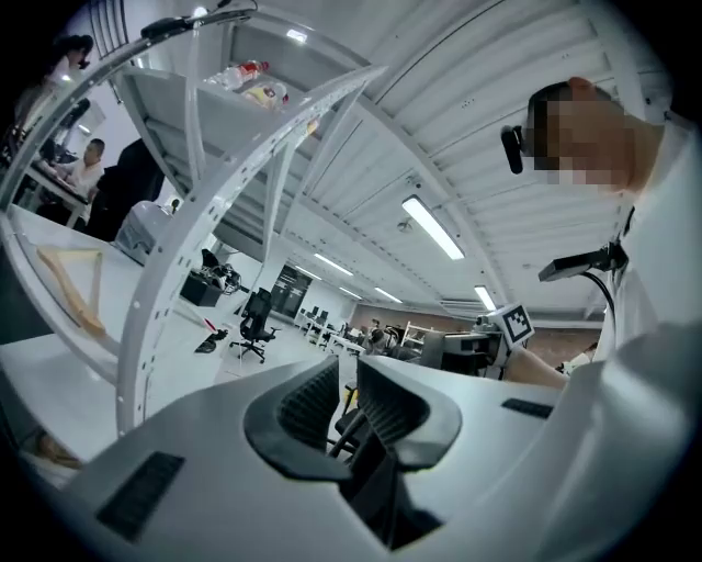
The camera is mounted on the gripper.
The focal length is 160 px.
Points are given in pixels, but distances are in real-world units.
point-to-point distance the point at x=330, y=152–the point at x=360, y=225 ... 5.1 ft
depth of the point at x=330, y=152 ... 5.9 ft
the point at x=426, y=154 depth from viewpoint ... 4.6 ft
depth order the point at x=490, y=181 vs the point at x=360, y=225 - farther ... the point at x=360, y=225
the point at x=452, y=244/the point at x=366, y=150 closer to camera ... the point at x=366, y=150
